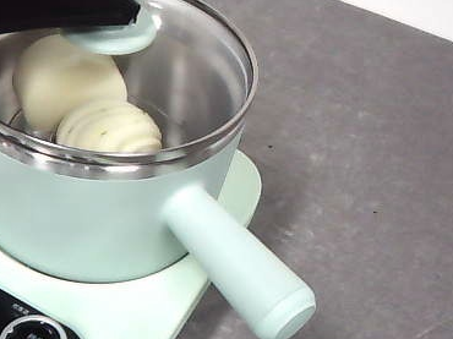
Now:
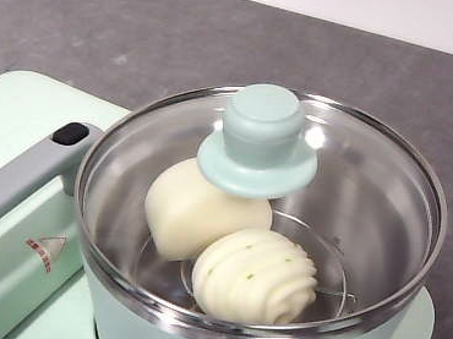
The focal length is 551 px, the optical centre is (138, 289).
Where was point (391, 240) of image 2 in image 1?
[220, 110]
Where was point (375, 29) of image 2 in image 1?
out of view
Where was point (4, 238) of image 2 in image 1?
out of view
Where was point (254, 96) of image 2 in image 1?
out of view
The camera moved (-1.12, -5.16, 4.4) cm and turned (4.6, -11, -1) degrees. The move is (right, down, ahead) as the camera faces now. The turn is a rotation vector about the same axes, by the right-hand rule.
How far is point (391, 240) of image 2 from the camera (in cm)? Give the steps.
In image 1: (220, 110)
Lens distortion: small
Corrected for the turn = (220, 110) rotated by (-4.6, 11, 1) degrees = (332, 153)
Shift in y = 153 - 240 = -87 px
Pixels from centre = 153 - 289 = -136 px
Depth = (focal length * move down - pixels from centre * move ahead) / shift = (551 * (-5.16) - (-136) * 4.4) / (-87) = (-2843.16 - (-598.4)) / (-87) = -2244.76 / (-87) = 25.8 cm
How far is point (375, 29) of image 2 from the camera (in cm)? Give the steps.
In image 1: out of view, so can't triangulate
Depth by eye: about 62.1 cm
